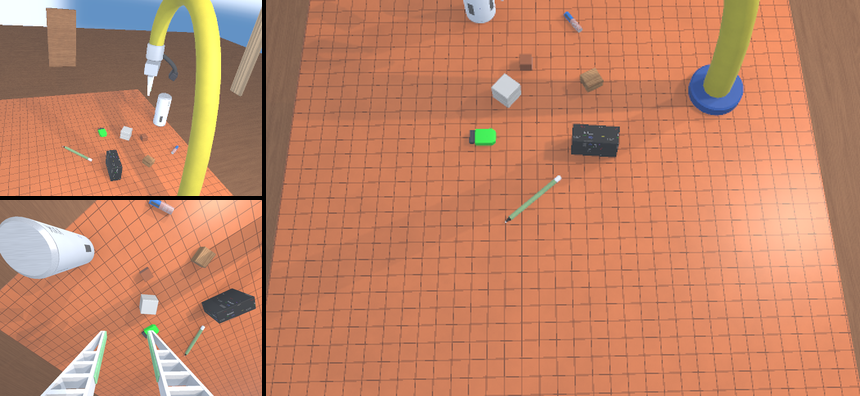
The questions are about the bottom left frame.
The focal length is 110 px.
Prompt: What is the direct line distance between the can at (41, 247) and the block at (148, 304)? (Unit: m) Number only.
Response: 0.189

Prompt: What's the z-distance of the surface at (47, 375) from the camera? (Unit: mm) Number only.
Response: 1319

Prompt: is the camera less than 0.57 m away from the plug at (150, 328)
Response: yes

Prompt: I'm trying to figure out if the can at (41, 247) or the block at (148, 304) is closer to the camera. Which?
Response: can

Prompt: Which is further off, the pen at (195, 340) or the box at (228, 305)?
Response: pen

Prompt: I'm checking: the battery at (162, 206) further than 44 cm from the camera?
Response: no

